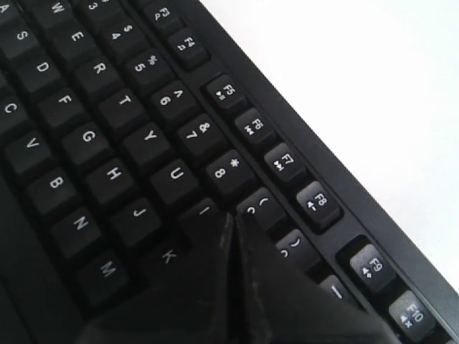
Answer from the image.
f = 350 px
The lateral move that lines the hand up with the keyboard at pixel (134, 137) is 3.8 cm left.
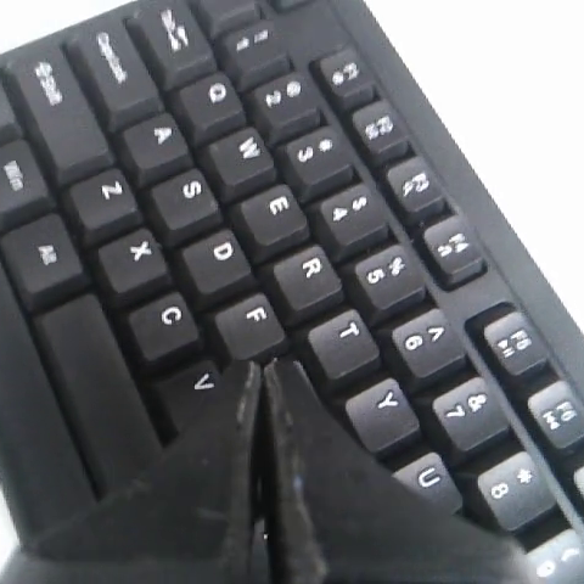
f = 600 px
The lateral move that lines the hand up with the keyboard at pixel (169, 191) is 2.3 cm left.
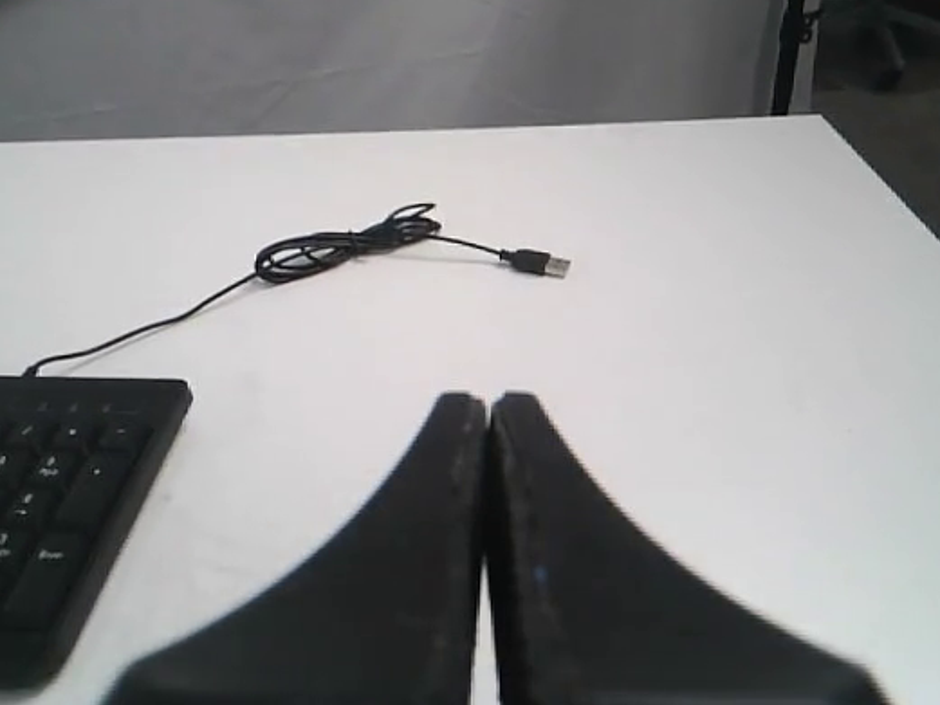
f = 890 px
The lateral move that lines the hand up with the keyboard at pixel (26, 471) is 17.5 cm left.
